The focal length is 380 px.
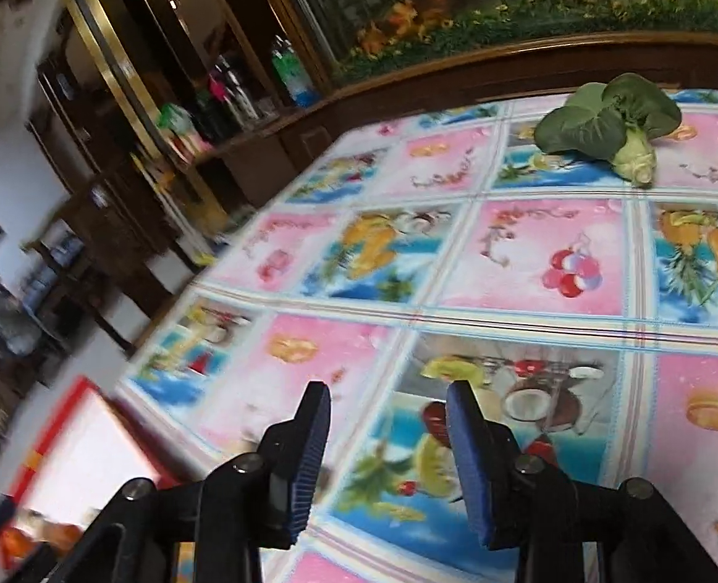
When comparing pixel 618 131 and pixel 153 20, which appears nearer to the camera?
pixel 618 131

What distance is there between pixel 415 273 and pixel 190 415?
21.8cm

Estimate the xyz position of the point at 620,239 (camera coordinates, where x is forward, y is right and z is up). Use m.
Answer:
(0.219, 0.181, 0.038)

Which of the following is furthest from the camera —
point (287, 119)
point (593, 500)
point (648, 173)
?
point (287, 119)

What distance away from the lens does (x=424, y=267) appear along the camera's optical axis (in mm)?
291

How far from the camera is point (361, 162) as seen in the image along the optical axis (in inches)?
20.11

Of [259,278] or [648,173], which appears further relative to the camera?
[259,278]

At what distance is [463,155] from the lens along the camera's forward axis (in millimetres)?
403

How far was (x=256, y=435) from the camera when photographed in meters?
0.241

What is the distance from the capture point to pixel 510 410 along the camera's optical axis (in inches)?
6.93

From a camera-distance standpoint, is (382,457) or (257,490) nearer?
(257,490)

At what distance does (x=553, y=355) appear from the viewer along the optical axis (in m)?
0.185

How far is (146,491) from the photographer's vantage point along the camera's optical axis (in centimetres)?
6.6

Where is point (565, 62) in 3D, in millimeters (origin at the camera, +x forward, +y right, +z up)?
(826, 575, 663)

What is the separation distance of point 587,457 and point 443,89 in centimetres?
121.7

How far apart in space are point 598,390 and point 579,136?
0.233 m

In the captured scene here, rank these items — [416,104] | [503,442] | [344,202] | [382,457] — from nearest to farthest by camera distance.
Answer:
[503,442]
[382,457]
[344,202]
[416,104]

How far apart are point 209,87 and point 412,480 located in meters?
2.177

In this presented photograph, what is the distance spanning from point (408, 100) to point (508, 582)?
132.7 centimetres

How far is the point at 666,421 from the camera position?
12.7 cm

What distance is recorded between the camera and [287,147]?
1.428 meters

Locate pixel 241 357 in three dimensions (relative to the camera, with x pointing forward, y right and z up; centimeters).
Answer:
(31.1, -10.1, -5.6)

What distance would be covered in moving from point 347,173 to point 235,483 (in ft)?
1.563
